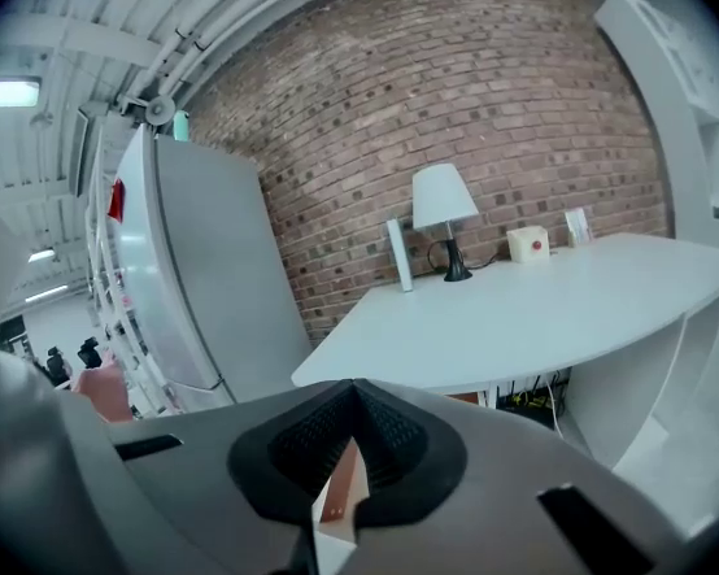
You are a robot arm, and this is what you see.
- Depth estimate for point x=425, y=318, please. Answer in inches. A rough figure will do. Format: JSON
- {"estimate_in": 17}
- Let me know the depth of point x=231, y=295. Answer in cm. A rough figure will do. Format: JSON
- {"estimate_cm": 59}
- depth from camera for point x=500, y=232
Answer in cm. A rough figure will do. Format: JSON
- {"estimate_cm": 65}
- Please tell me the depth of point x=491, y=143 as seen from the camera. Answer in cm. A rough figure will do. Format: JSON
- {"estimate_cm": 56}
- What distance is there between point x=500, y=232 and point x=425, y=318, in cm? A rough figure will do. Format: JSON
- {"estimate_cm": 53}
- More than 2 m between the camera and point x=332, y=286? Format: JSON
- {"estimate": false}
